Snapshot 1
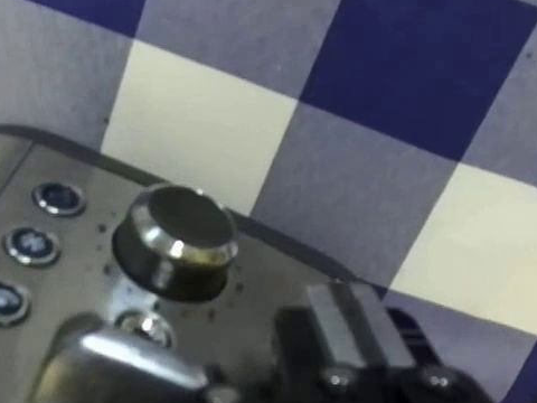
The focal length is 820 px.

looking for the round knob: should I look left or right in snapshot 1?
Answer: left
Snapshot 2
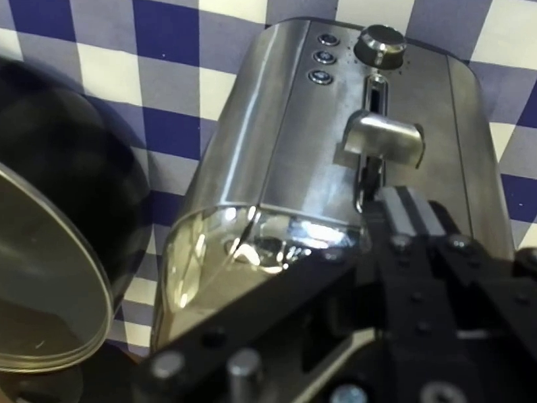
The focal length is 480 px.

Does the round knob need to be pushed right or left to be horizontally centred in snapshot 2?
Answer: left
